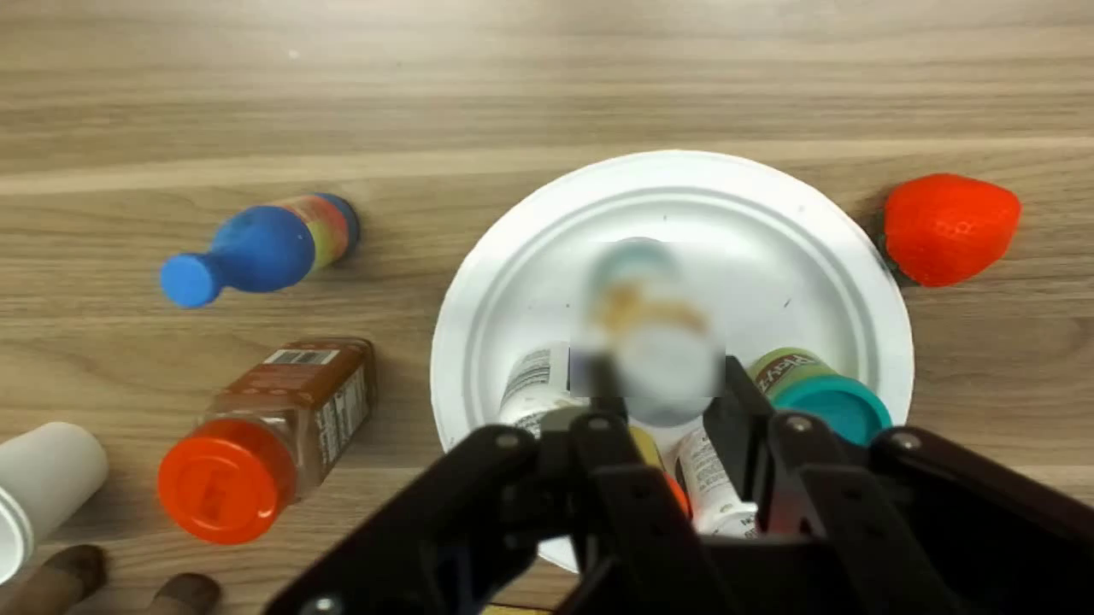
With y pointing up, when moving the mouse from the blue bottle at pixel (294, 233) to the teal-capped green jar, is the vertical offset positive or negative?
negative

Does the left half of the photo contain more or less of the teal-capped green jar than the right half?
less

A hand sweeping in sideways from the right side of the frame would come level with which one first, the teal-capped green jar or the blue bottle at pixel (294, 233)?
the teal-capped green jar

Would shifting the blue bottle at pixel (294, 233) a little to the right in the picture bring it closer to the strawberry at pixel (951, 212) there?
yes

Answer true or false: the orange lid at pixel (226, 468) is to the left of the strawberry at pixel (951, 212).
true

